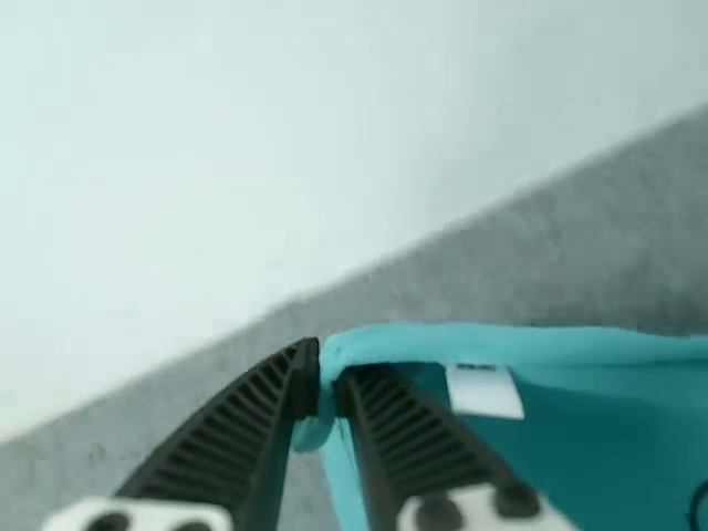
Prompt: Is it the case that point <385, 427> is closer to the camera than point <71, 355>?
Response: Yes.

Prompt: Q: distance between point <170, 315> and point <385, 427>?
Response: Around 25.5 centimeters.

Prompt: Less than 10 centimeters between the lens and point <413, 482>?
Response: Yes.

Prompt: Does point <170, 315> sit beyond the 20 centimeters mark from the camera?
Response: Yes.

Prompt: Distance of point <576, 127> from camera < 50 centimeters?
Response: Yes.

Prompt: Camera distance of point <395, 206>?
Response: Around 29.2 centimeters.

